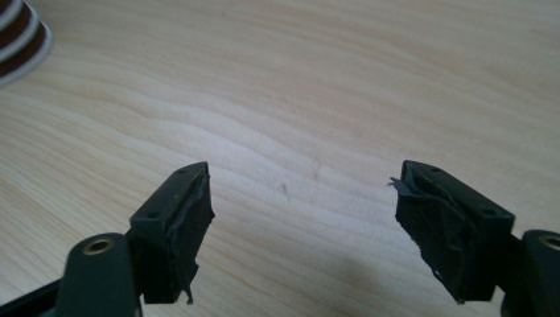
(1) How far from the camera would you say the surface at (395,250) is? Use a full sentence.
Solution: The estimated depth of the surface at (395,250) from the camera is 125 mm.
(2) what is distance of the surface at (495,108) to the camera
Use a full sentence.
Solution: The surface at (495,108) appears at a camera distance of 166 mm.
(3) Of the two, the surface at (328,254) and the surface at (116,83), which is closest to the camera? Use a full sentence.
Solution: Depth-wise, of the surface at (328,254) and the surface at (116,83), the nearer is the surface at (328,254).
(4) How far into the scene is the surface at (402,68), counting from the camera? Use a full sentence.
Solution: The estimated depth of the surface at (402,68) from the camera is 186 mm.
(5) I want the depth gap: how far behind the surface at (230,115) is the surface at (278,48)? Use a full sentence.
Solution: The depth of the surface at (278,48) exceeds that of the surface at (230,115) by 31 mm.
